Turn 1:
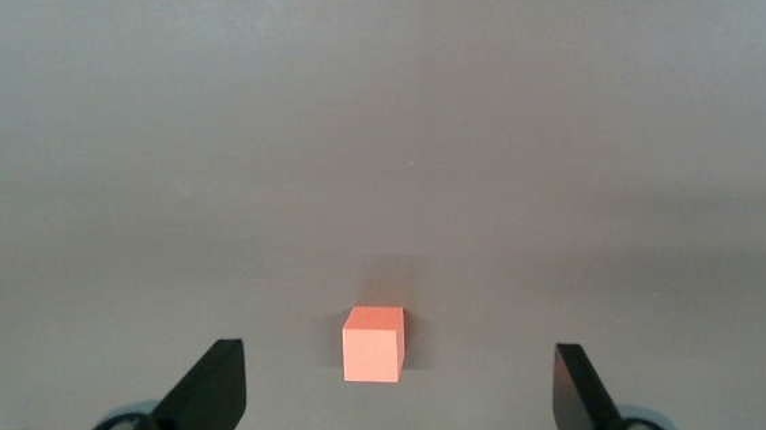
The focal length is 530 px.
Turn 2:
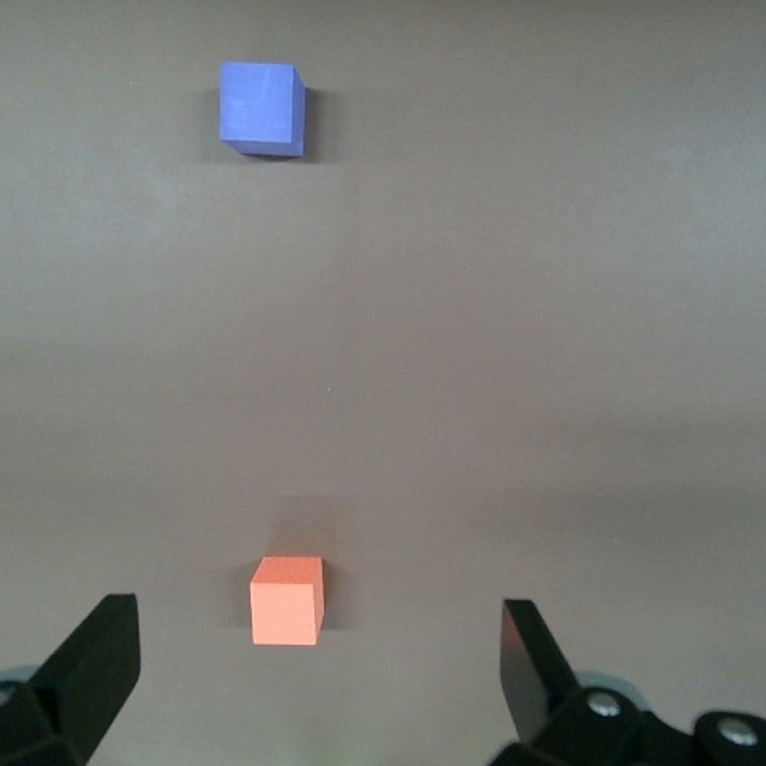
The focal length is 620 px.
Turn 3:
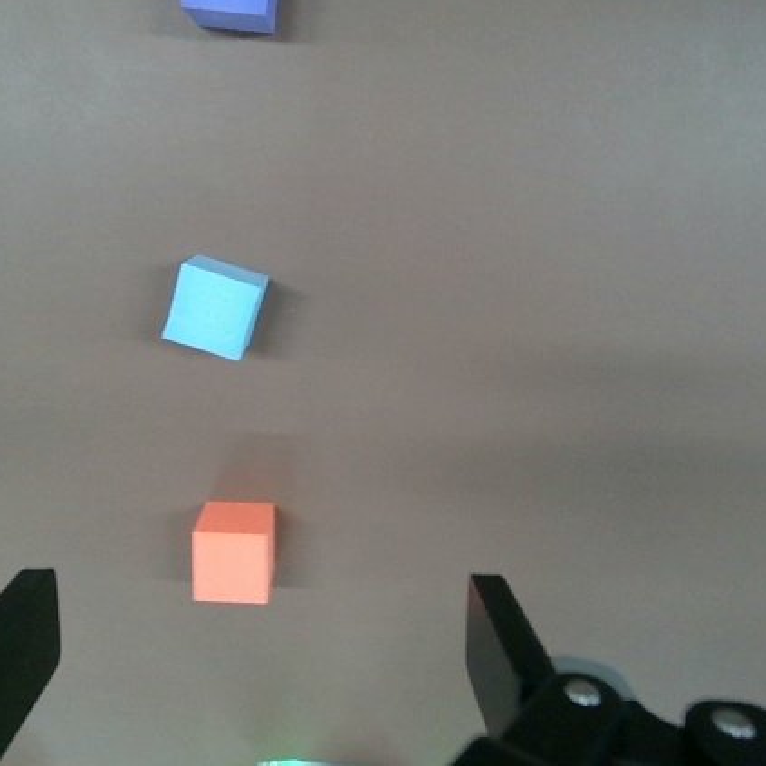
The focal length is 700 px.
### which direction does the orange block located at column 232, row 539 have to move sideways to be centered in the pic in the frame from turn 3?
Right

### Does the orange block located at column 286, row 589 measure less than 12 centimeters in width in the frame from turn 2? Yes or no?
Yes

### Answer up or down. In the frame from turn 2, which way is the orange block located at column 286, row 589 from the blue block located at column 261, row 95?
Down

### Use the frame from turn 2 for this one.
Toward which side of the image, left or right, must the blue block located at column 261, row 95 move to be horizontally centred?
Right

